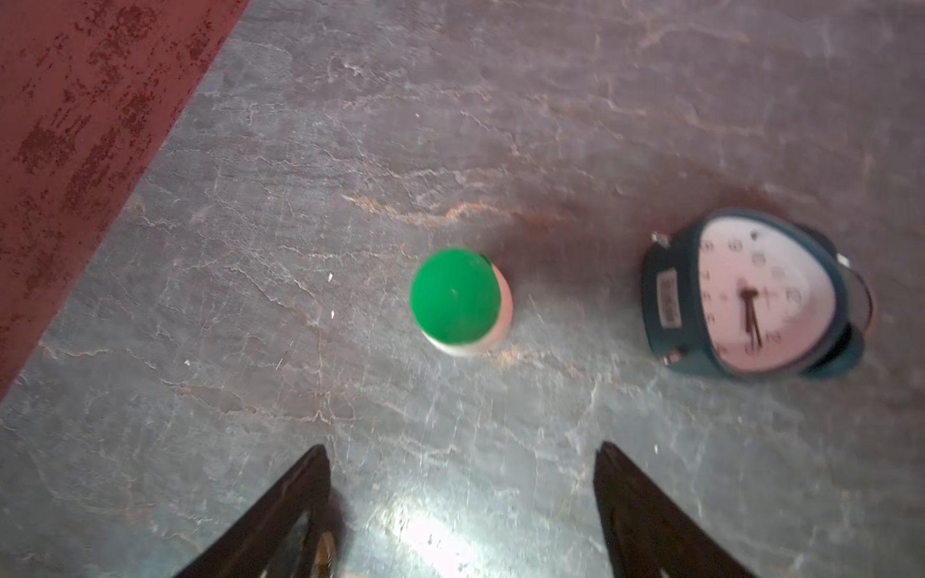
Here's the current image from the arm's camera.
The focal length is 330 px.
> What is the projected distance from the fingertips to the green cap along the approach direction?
6 cm
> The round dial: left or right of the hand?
right
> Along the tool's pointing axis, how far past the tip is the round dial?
9 cm
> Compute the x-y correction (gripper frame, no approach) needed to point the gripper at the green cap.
0 cm to the right, then 2 cm up
